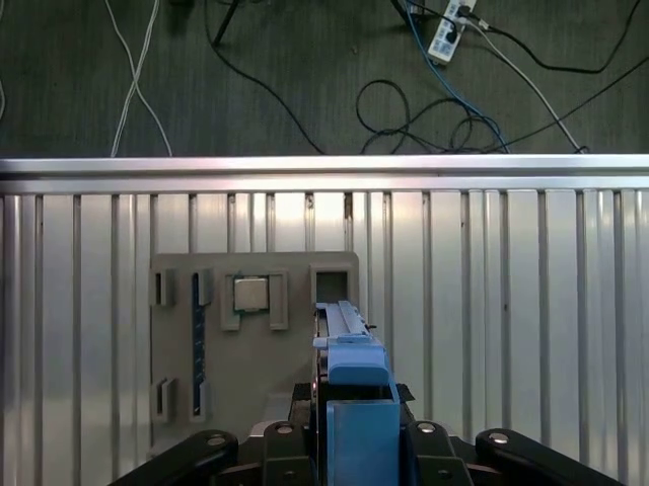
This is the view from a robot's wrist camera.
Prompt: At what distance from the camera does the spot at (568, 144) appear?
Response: 1.266 metres

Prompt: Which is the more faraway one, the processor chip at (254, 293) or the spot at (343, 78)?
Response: The spot at (343, 78)

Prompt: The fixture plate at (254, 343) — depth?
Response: 0.400 metres

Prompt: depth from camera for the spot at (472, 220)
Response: 0.413 metres

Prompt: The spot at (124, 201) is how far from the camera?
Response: 0.413 metres

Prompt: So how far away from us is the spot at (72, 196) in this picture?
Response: 0.413 metres

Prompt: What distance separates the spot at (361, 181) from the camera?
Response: 0.414 metres

